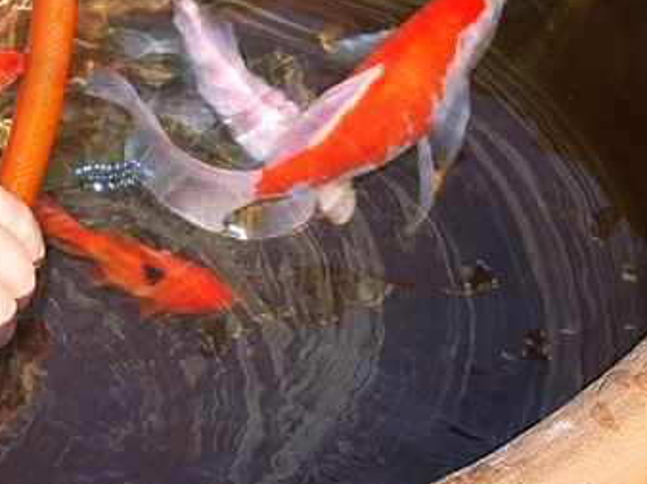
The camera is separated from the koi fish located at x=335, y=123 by 1.02 m.
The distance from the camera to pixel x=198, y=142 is 1.03 m.
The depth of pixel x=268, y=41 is 1.06 m.
